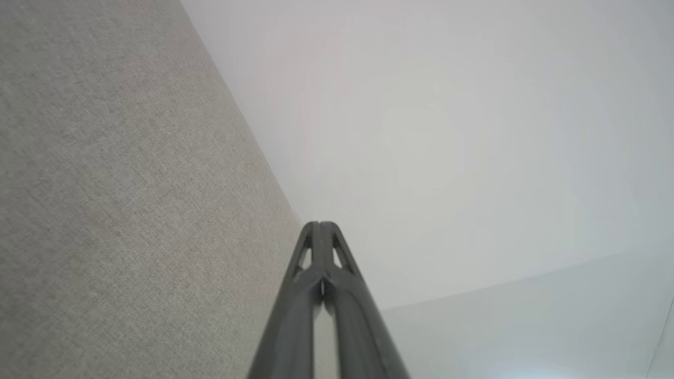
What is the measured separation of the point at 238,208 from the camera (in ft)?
0.988

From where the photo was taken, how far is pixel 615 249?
0.692 metres

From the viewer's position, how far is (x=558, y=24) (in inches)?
17.81

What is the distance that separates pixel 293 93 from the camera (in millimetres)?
564

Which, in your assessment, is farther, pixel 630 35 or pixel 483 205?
pixel 483 205

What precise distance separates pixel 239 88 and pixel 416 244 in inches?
21.23

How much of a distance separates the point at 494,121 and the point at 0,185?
639mm

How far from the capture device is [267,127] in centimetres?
60.5

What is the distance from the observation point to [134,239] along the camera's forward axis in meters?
0.180

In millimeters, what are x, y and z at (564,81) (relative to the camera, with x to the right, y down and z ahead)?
(385, -183, 499)

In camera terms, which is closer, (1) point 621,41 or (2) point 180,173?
(2) point 180,173

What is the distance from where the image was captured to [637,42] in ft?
1.495

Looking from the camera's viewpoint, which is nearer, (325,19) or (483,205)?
(325,19)

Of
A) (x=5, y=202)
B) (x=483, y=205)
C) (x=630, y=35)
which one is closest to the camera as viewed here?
(x=5, y=202)

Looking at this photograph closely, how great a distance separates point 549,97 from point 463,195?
0.782 ft

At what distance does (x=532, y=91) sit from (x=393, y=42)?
0.255 meters

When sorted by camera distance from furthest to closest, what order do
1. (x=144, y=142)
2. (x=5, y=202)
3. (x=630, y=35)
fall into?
1. (x=630, y=35)
2. (x=144, y=142)
3. (x=5, y=202)

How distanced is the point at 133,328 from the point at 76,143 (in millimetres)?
115

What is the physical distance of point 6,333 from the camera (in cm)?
11.3

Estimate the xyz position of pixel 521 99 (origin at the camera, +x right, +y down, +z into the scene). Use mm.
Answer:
(326, -159, 525)

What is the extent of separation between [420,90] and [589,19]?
0.872 ft

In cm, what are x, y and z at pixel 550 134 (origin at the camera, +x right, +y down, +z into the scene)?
(39.7, -10.4, 55.3)

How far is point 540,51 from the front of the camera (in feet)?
1.566
